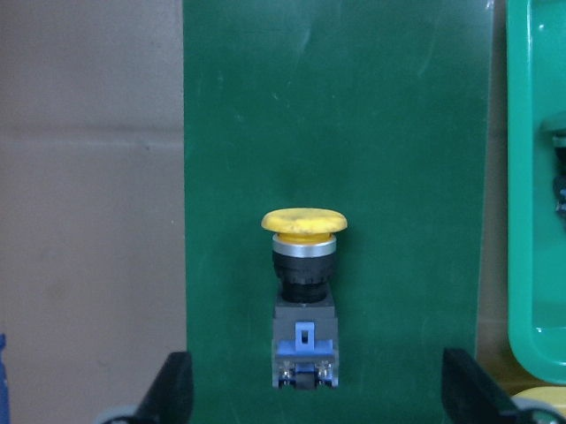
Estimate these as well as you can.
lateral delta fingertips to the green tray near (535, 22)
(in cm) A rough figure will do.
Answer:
15cm to the right.
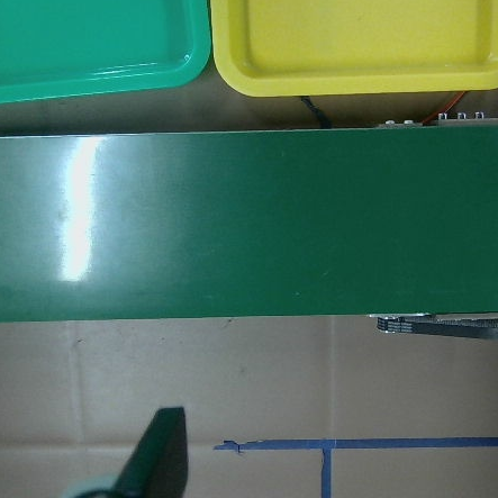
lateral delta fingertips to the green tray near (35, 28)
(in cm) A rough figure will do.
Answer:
25cm to the left.
